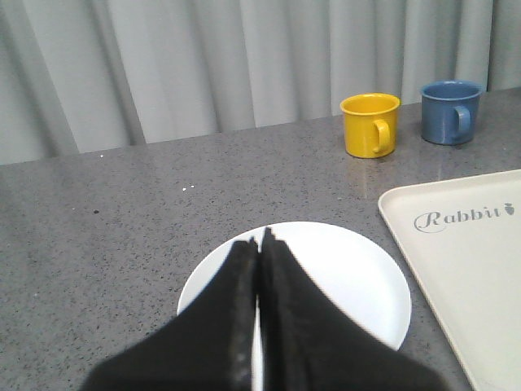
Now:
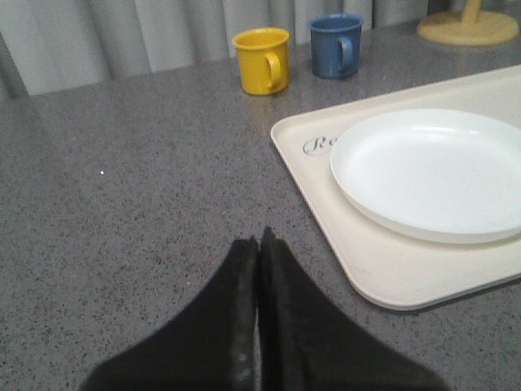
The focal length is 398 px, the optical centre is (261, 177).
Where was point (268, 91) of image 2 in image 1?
[373, 155]
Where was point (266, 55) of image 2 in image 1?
[375, 121]
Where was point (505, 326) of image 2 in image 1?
out of view
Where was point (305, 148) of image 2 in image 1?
[417, 224]
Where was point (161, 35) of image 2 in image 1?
[269, 94]
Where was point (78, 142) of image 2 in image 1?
[187, 193]
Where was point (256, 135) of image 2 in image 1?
[361, 202]
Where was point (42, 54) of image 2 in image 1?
[163, 107]
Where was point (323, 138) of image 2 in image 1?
[437, 214]
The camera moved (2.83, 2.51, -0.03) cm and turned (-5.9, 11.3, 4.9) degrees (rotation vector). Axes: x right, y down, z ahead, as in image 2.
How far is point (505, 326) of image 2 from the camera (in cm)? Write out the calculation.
In image 1: out of view, so can't triangulate
Estimated depth ≈ 24.6 cm
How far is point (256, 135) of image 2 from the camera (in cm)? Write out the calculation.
In image 1: (361, 202)
Lens distortion: small
Corrected for the turn = (361, 202) rotated by (5.9, -11.3, -4.9) degrees = (280, 156)
Disparity in x = 280 - 256 = 24 px
Pixels from centre = 280 - 261 = 19 px
Depth = (focal length × move right - pixels from centre × move ahead) / disparity = (398 × 2.83 - 19 × (-0.03)) / 24 = (1126.34 - (-0.57)) / 24 = 1126.91 / 24 = 47.0 cm
